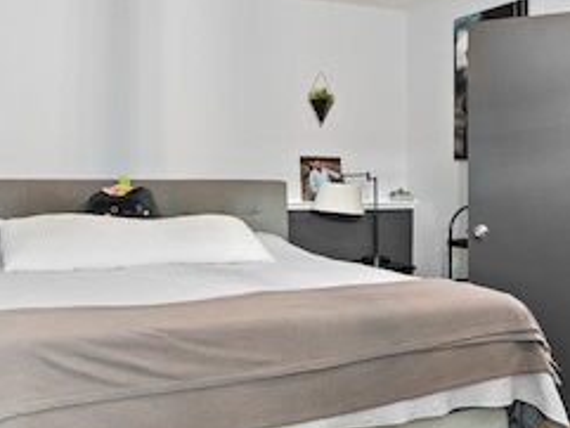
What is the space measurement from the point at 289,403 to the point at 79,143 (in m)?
2.59

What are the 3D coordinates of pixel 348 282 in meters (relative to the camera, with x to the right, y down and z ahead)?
(0.27, 0.29, 2.87)

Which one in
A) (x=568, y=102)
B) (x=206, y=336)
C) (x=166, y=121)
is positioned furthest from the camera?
(x=166, y=121)

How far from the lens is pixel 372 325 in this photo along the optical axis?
2.20m

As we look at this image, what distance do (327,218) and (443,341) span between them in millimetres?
2546

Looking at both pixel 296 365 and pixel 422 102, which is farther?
pixel 422 102

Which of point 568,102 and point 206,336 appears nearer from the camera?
point 206,336

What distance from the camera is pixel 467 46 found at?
4.25 m

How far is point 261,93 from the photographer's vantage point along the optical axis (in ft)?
15.2

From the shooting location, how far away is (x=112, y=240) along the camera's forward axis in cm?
330

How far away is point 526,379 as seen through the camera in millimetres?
2495

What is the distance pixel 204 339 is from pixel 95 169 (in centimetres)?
246

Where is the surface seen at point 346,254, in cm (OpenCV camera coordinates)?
(44, 29, 489)

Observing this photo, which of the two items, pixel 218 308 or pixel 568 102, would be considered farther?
pixel 568 102

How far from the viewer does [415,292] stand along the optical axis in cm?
248

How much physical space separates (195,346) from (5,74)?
266cm

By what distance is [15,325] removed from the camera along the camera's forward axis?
1.86 meters

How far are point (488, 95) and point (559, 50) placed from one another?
1.41 feet

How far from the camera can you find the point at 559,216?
3626 mm

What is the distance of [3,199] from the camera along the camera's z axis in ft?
12.2

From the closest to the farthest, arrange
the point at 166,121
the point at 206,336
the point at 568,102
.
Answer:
the point at 206,336
the point at 568,102
the point at 166,121

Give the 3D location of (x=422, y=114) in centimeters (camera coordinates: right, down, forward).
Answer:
(101, -74, 500)

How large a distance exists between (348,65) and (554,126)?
1.74 meters
